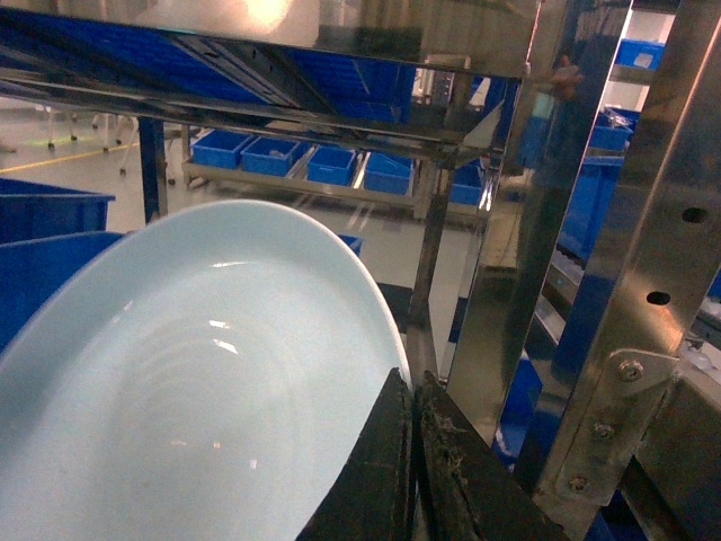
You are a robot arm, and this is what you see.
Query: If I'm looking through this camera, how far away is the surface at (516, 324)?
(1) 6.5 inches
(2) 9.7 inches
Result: (2)
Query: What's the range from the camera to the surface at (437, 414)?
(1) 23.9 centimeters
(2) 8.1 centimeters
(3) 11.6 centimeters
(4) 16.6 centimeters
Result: (2)
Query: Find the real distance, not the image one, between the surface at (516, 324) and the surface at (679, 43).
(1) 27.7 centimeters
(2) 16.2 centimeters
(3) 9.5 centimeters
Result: (2)
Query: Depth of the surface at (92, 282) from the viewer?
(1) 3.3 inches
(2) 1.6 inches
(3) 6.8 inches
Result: (3)
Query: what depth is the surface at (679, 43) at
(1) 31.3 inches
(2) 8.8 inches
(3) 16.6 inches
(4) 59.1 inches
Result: (2)
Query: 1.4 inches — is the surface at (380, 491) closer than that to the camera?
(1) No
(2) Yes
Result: (1)
